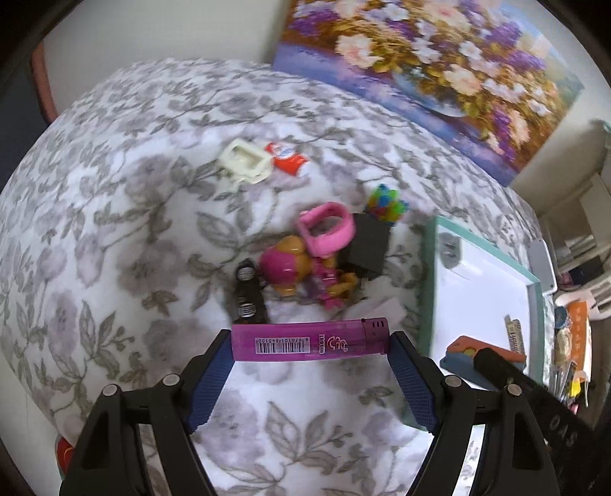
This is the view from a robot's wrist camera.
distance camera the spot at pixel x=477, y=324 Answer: 23.2 centimetres
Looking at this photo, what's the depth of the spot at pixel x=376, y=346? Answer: 11.0 centimetres
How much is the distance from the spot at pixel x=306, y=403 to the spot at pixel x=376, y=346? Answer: 10.1 centimetres
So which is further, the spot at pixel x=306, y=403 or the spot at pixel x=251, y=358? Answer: the spot at pixel x=306, y=403
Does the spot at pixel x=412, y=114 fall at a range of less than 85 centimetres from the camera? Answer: yep
